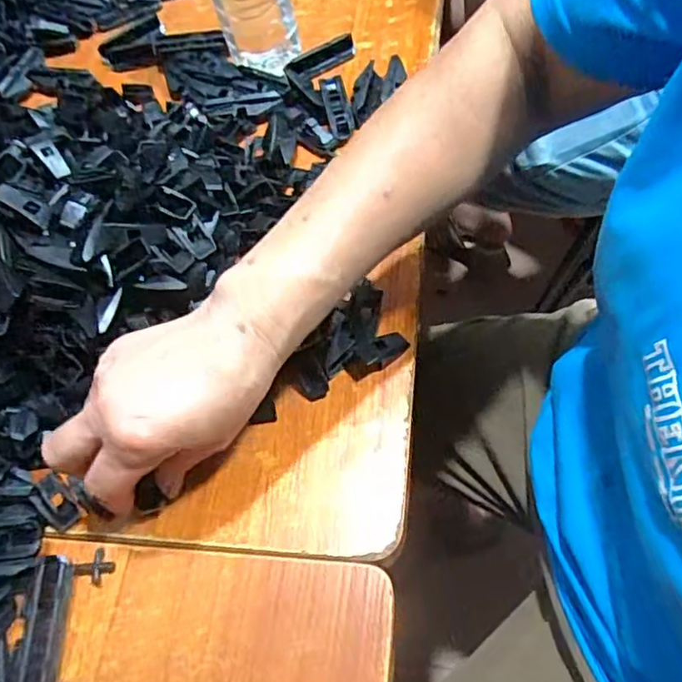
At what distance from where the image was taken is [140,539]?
0.36m

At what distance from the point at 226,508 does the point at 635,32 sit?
1.075 ft

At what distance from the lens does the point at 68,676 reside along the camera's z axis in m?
0.33

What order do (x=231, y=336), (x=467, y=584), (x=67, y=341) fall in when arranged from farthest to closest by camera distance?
(x=467, y=584) → (x=67, y=341) → (x=231, y=336)

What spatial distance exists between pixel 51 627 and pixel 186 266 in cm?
23.1

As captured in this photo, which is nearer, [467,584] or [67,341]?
[67,341]

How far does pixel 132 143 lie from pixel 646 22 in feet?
1.26

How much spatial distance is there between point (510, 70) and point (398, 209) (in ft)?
0.29

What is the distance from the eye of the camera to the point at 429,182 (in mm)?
320

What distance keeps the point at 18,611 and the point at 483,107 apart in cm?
38.0

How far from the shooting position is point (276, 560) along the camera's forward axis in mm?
346

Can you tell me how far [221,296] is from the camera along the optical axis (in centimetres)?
32.5

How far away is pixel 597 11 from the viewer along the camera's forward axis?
0.26 metres

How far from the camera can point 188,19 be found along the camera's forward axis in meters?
0.68

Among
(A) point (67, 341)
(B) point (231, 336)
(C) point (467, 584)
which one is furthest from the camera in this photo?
(C) point (467, 584)

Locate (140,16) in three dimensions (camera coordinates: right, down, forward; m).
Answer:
(-0.219, -0.358, 0.674)

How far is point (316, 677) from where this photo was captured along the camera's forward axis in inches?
12.29

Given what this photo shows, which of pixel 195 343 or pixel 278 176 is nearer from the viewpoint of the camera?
pixel 195 343

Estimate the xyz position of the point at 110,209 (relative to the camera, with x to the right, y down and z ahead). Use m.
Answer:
(-0.155, -0.089, 0.415)

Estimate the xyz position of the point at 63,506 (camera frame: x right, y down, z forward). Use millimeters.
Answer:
(-172, 104, 382)

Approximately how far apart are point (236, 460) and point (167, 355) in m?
0.10

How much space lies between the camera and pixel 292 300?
1.029 feet
